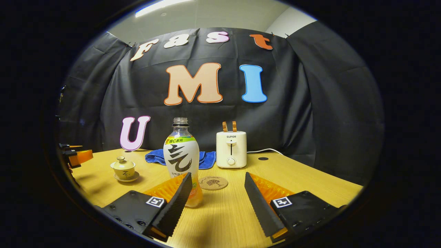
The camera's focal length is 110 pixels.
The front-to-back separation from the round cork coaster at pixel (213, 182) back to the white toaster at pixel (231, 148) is 0.136 metres.
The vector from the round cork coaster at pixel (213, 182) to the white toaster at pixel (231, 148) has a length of 0.183 metres.
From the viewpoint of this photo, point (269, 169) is 0.415 metres away.
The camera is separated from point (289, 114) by 0.761 metres.
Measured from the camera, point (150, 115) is 0.713 metres away.
